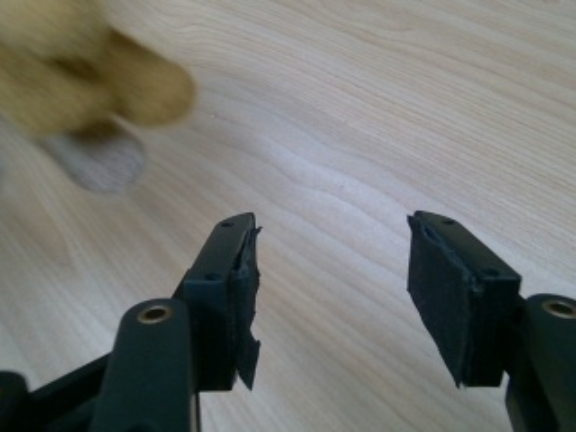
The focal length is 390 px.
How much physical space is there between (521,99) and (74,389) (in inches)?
8.91

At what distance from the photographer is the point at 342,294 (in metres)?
0.169

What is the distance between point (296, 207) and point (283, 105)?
0.070 m

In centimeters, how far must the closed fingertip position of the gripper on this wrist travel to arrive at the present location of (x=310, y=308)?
6.5

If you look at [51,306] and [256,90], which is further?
[256,90]

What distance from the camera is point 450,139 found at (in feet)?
0.643

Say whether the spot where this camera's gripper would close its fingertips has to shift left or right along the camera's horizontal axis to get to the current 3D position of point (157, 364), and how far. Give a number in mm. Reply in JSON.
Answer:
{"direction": "left", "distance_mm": 31}

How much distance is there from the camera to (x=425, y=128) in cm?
20.2

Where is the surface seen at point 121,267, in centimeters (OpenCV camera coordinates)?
(-8.2, 2.5, 19.6)

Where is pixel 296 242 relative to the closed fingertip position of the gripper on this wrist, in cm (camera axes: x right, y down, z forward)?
(-0.9, 0.6, 7.2)

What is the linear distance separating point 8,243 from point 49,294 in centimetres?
4.6

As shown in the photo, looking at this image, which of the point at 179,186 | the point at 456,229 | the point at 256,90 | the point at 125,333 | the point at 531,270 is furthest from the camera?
the point at 256,90

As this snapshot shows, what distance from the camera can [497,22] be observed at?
9.02 inches

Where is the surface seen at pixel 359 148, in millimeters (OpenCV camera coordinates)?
(37, -35, 203)

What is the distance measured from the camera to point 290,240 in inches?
7.30

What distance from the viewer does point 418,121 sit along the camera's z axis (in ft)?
0.672

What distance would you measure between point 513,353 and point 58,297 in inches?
7.79

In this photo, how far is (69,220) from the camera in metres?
0.216

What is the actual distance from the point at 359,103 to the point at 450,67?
5.7cm

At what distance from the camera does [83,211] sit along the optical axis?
8.53 inches

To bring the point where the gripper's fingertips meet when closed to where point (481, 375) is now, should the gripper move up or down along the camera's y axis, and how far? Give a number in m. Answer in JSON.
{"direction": "down", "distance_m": 0.024}

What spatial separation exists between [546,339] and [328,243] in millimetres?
124

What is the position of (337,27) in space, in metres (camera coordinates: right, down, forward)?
(0.032, -0.122, 0.251)

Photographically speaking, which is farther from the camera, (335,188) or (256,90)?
(256,90)

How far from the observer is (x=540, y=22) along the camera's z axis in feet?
0.732

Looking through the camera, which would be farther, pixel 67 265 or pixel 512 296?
pixel 67 265

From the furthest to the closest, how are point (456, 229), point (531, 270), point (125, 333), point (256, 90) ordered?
1. point (256, 90)
2. point (531, 270)
3. point (456, 229)
4. point (125, 333)
